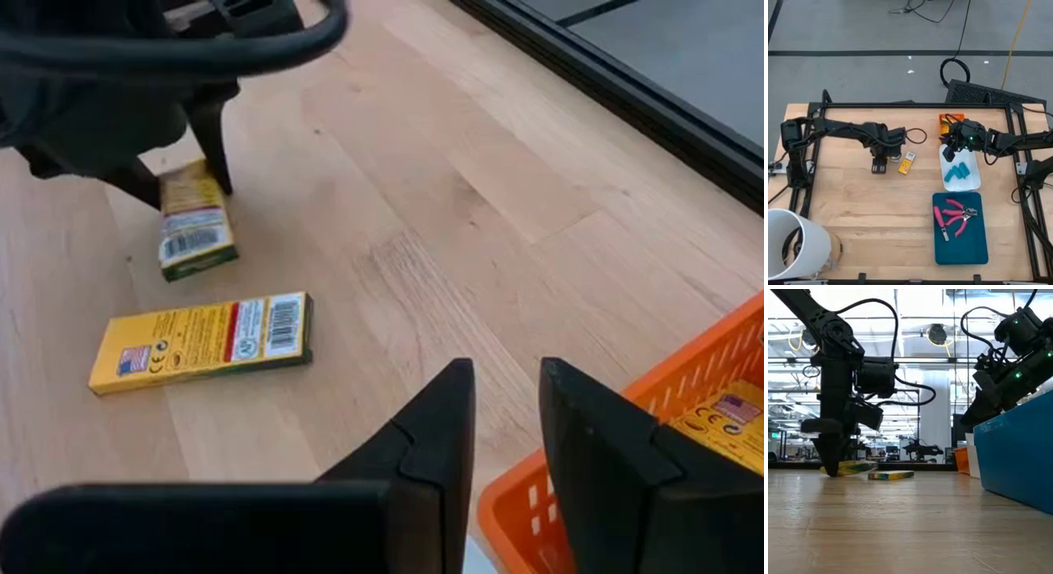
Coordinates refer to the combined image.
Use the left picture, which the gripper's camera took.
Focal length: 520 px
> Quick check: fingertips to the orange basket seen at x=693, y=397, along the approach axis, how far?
About 6.3 centimeters.
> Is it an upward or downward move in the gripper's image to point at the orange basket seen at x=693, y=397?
Down.
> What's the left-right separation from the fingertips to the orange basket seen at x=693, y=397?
7.4 centimeters to the right.
